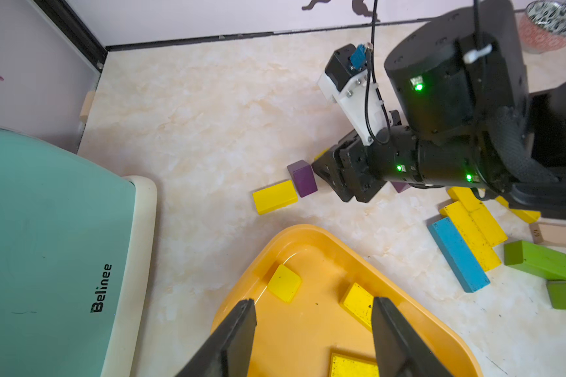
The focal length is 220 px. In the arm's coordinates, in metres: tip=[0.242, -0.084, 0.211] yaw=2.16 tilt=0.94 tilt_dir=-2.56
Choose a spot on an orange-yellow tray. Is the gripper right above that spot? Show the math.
Orange-yellow tray: at (307, 329)
Where the gripper would land: (310, 309)
Gap right in the picture ≈ -0.003 m
Gap up in the picture ≈ -0.019 m
Picture right, in the arm's axes = (cos(yaw), sin(yaw)) = (cos(2.16), sin(2.16)) = (-0.556, 0.831)
Picture up, in the arm's axes = (-sin(yaw), cos(yaw)) = (-0.831, -0.556)
Move = gap right × picture right + gap up × picture up = -0.003 × (-0.556, 0.831) + (-0.019) × (-0.831, -0.556) = (0.017, 0.008) m
Target = tip + move = (0.242, -0.084) + (0.017, 0.008) = (0.259, -0.076) m
Length of the move = √(0.017² + 0.008²) = 0.019 m
Lined up (within 0.02 m)? 0.019 < 0.02, so yes
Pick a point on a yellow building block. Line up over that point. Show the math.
Yellow building block: at (283, 285)
Where the gripper would land: (310, 309)
Gap right in the picture ≈ -0.031 m
Gap up in the picture ≈ 0.024 m
Picture right, in the arm's axes = (cos(yaw), sin(yaw)) = (cos(2.16), sin(2.16)) = (-0.556, 0.831)
Picture up, in the arm's axes = (-sin(yaw), cos(yaw)) = (-0.831, -0.556)
Move = gap right × picture right + gap up × picture up = -0.031 × (-0.556, 0.831) + 0.024 × (-0.831, -0.556) = (-0.003, -0.039) m
Target = tip + move = (0.242, -0.084) + (-0.003, -0.039) = (0.239, -0.123) m
Length of the move = √((-0.003)² + (-0.039)²) = 0.039 m
Already lined up (within 0.02 m)? 0.039 ≥ 0.02, so no
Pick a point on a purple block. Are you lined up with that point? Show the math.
Purple block: at (301, 170)
Where the gripper would land: (310, 309)
Gap right in the picture ≈ -0.013 m
Gap up in the picture ≈ 0.170 m
Picture right, in the arm's axes = (cos(yaw), sin(yaw)) = (cos(2.16), sin(2.16)) = (-0.556, 0.831)
Picture up, in the arm's axes = (-sin(yaw), cos(yaw)) = (-0.831, -0.556)
Move = gap right × picture right + gap up × picture up = -0.013 × (-0.556, 0.831) + 0.170 × (-0.831, -0.556) = (-0.134, -0.105) m
Target = tip + move = (0.242, -0.084) + (-0.134, -0.105) = (0.108, -0.189) m
Length of the move = √((-0.134)² + (-0.105)²) = 0.170 m
Lined up (within 0.02 m)? 0.170 ≥ 0.02, so no
